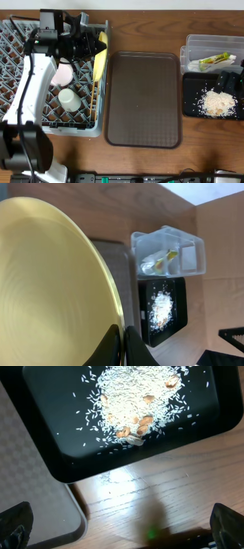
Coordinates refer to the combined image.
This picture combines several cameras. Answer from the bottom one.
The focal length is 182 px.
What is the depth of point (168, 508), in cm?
32.2
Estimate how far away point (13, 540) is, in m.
0.088
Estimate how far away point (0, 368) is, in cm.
21.7
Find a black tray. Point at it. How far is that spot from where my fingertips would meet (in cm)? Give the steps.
Where the fingertips would meet: at (118, 518), depth ≈ 9.5 cm
Black tray: at (43, 386), depth ≈ 25.7 cm
Forward = object depth - fingertip depth = 25.7 - 9.5 = 16.2 cm
Right of the fingertips ≈ -10.8 cm
Down from the fingertips ≈ -12.9 cm
Straight-line distance = sqrt(forward^2 + right^2 + down^2) = sqrt(16.2^2 + (-10.8)^2 + (-12.9)^2) = 23.4 cm
